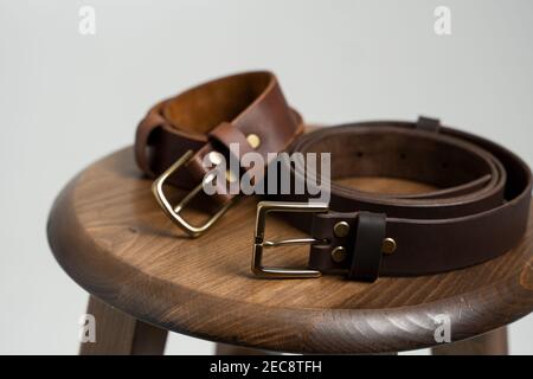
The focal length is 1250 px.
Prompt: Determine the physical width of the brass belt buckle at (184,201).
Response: About 4.6 centimetres

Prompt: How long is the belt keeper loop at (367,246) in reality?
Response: About 4.0 centimetres

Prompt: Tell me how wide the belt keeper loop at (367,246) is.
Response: About 1.6 centimetres

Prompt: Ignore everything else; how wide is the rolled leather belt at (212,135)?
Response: About 11.0 centimetres

